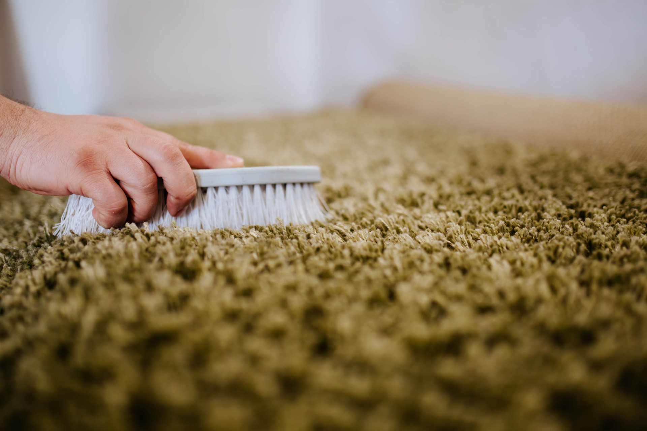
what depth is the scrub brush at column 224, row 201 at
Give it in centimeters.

approx. 30.8 cm

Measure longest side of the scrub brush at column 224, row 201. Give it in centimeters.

approx. 19.5 cm

